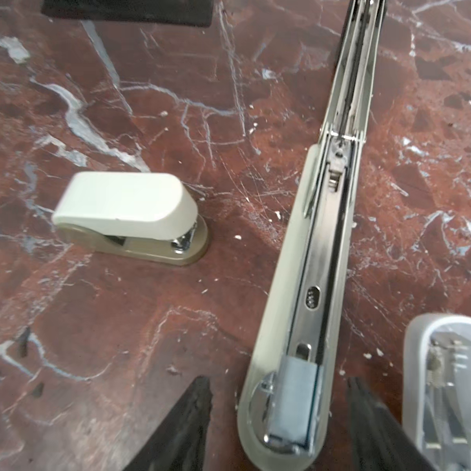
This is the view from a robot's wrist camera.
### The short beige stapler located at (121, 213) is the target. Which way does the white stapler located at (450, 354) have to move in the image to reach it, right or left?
left

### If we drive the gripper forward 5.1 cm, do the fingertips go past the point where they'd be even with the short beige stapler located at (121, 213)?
yes

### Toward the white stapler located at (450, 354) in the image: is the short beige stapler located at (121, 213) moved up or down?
down

